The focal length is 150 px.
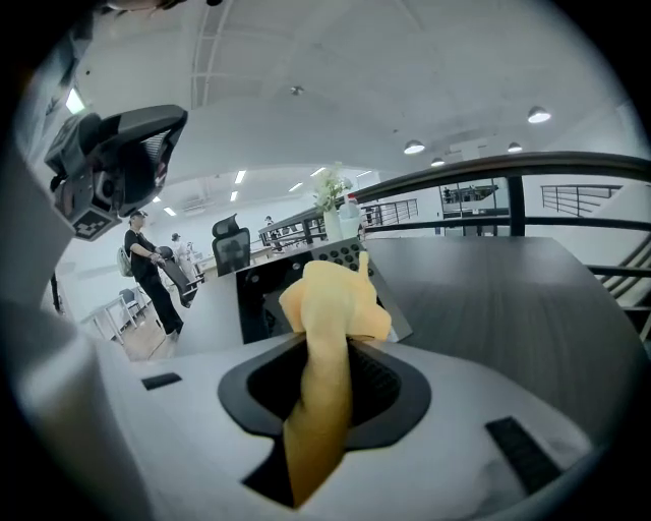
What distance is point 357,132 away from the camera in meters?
3.400

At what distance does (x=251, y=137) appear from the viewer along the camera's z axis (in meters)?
2.253

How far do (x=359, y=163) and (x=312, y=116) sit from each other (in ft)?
6.188

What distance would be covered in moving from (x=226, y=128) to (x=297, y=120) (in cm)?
143.2

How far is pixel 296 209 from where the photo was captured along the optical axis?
307.19 inches

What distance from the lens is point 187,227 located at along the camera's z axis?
526.1 centimetres

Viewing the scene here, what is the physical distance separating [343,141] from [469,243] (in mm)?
4156

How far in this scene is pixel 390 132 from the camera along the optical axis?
366.4 centimetres

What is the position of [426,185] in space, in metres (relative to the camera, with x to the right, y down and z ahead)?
(0.426, -0.302, 0.552)

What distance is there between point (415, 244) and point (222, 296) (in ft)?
2.257

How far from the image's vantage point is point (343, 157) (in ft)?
11.857

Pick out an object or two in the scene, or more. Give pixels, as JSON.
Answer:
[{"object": "person", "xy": [151, 270]}, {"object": "cloth", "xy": [332, 316]}]

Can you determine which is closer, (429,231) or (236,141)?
(236,141)

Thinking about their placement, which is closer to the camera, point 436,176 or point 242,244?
point 436,176

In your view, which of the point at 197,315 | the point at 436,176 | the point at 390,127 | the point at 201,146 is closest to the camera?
the point at 197,315

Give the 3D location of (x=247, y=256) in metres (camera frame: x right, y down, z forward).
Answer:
(-0.685, 0.005, 1.238)

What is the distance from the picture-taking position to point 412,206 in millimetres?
6771

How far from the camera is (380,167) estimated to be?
178.04 inches
